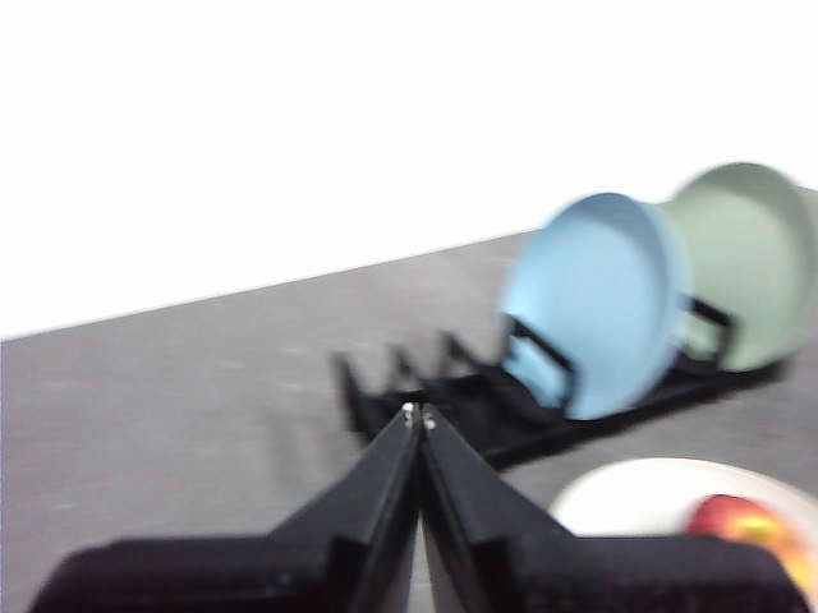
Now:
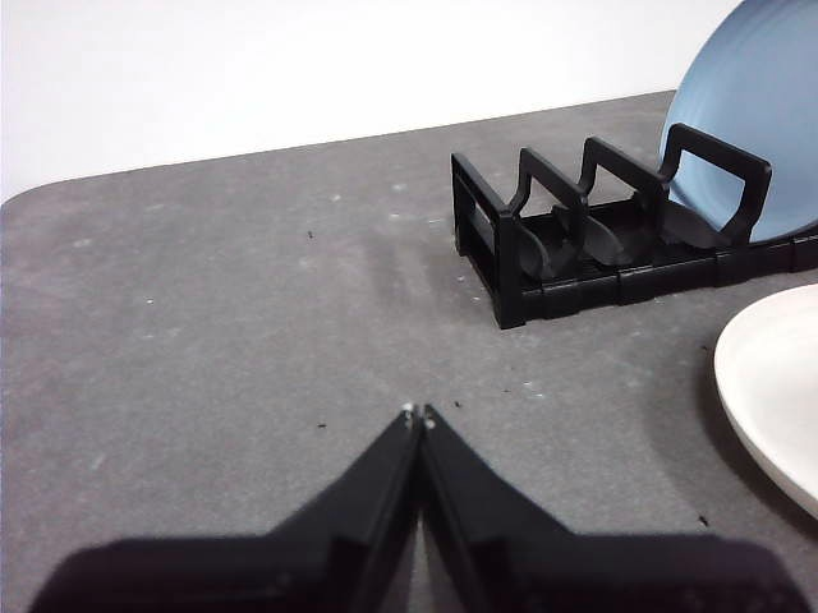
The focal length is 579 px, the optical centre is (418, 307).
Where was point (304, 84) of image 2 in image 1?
[196, 247]
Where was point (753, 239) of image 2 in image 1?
[573, 414]
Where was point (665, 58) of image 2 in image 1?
[512, 204]
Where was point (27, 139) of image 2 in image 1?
out of view
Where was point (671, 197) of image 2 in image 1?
[515, 367]
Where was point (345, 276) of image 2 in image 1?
[246, 463]
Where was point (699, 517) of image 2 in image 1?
out of view
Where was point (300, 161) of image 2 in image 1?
[195, 320]
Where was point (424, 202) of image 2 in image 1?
[315, 368]
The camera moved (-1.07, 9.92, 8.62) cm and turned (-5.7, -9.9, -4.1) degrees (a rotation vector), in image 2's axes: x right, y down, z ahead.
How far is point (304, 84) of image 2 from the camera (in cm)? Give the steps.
Match in image 1: (196, 247)
Lens distortion: small
Without the rotation = (196, 247) rotated by (5.7, 9.9, 4.1) degrees = (309, 180)
Parallax in y = 180 - 84 = 96 px
Pixels from centre = 180 - 307 = -127 px
Depth = (focal length * move down - pixels from centre * move ahead) / parallax = (579 * 9.92 - (-127) * 8.62) / 96 = (5743.68 - (-1094.74)) / 96 = 6838.42 / 96 = 71.2 cm
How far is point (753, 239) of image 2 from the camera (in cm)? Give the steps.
Match in image 1: (573, 414)
Lens distortion: small
Without the rotation = (573, 414) rotated by (5.7, 9.9, 4.1) degrees = (677, 375)
Parallax in y = 375 - 239 = 136 px
Pixels from centre = 375 - 307 = 68 px
Depth = (focal length * move down - pixels from centre * move ahead) / parallax = (579 * 9.92 - 68 * 8.62) / 136 = (5743.68 - 586.16) / 136 = 5157.52 / 136 = 37.9 cm
